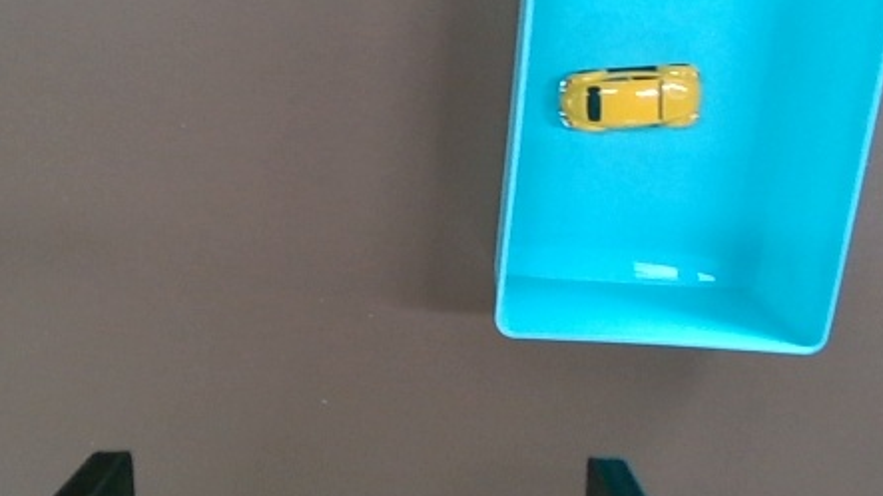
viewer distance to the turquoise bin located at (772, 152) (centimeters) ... 60.9
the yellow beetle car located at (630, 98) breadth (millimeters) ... 45
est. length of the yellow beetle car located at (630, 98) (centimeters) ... 10.5
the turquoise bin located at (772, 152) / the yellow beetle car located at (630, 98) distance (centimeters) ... 13.3
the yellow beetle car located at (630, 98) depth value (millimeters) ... 573
